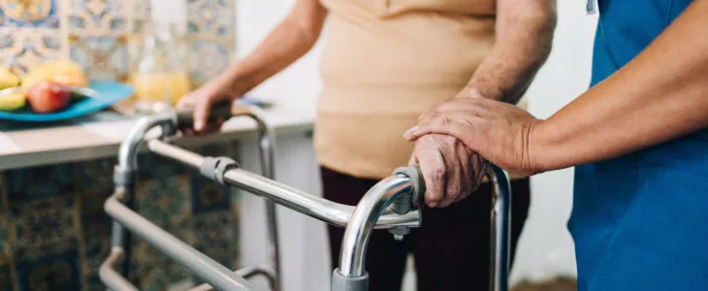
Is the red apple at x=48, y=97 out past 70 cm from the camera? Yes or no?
yes
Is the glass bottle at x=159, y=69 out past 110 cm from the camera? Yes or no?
yes
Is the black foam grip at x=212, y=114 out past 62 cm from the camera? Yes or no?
yes
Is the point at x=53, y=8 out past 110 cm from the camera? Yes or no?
yes
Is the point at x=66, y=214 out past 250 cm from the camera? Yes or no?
no
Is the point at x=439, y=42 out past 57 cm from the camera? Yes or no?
yes
